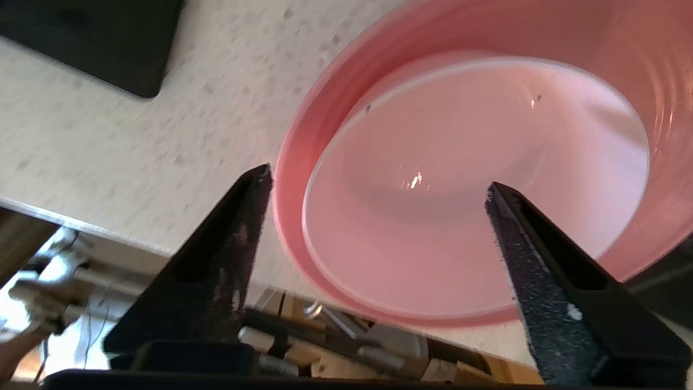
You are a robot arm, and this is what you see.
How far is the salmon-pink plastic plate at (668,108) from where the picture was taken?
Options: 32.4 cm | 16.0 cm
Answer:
16.0 cm
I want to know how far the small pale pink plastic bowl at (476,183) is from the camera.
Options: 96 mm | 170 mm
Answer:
170 mm
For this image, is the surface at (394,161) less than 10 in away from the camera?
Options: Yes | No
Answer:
Yes
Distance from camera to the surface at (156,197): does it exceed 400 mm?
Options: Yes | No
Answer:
No
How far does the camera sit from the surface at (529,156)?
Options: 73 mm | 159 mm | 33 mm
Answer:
159 mm
